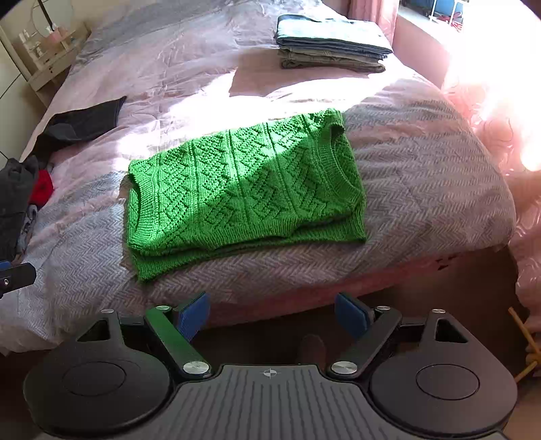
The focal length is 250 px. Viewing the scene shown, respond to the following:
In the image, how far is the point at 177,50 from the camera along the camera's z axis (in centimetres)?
72.8

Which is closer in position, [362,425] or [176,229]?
[362,425]

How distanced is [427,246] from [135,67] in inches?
42.51

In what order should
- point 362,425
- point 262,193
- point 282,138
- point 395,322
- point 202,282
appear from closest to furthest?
point 362,425, point 395,322, point 202,282, point 262,193, point 282,138

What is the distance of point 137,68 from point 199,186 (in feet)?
2.429

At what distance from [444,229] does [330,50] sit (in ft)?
1.726

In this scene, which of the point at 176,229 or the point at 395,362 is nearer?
the point at 395,362

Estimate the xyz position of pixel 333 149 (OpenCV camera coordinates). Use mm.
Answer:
(110, -146, 410)

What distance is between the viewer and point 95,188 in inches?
17.49

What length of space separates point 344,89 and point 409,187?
12.10 inches

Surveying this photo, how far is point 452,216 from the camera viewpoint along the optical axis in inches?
12.44

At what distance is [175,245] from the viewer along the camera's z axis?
32.5 centimetres

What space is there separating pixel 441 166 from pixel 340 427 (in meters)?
0.471

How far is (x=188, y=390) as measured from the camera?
4.9 centimetres

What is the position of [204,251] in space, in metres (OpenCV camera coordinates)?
(-0.087, 0.023, 0.327)

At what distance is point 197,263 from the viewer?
0.331m

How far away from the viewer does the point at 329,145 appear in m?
0.408

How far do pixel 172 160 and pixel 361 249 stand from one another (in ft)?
1.246

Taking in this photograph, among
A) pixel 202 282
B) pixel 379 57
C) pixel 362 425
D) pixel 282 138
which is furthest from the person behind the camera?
pixel 379 57

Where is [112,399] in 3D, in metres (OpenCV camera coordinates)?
(-0.035, 0.037, 0.039)

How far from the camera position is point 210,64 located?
64.6 centimetres

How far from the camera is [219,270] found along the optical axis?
32.5 centimetres

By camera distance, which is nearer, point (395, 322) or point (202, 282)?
point (395, 322)
